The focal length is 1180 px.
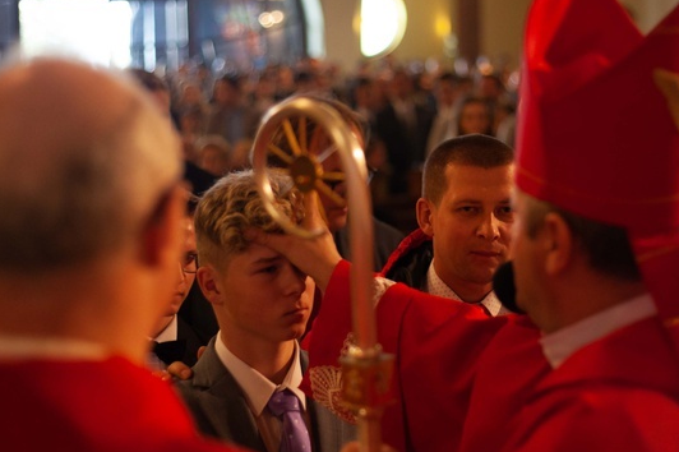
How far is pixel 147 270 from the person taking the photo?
4.02ft

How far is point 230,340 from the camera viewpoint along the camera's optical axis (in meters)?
2.45

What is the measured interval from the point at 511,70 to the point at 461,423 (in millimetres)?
15925

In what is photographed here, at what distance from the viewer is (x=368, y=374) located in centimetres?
165

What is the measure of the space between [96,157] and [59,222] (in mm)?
71

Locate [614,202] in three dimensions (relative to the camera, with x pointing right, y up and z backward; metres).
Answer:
(0.40, 0.03, -1.70)

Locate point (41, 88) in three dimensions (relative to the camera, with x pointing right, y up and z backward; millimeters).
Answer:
(-288, 133, -1142)

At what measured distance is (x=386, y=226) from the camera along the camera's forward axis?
172 inches

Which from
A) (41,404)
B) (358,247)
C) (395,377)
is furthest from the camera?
(395,377)

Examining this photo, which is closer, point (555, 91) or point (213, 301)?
point (555, 91)

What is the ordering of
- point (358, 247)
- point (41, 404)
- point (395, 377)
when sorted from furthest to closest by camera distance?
1. point (395, 377)
2. point (358, 247)
3. point (41, 404)

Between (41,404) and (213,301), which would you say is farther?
(213,301)

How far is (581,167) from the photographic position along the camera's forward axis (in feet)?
5.60

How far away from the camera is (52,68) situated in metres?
1.17

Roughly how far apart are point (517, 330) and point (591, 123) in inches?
18.6

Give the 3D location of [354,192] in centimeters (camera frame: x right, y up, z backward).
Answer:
(2, 5, -157)

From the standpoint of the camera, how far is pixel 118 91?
1177 mm

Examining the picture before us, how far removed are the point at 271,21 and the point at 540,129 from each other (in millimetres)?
18723

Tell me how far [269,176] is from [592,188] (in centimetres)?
102

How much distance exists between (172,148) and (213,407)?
117 centimetres

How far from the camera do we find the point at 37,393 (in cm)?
115

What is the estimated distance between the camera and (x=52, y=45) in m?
1.25

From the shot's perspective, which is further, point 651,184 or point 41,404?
point 651,184
